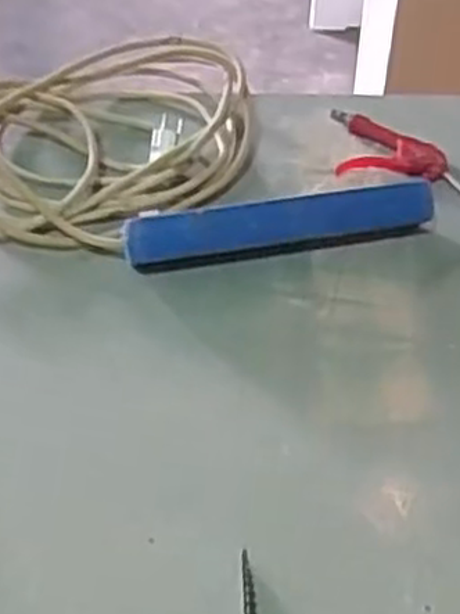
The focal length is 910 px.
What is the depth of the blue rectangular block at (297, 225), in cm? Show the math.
Opposite edges: (124, 247), (433, 206)
Physical size: about 30.0 cm
Apparent size = sqrt((433 - 124)^2 + (247 - 206)^2) = 312 px
Distance = focal length * physical size / apparent size = 910 * 30.0 / 312 = 87.5 cm
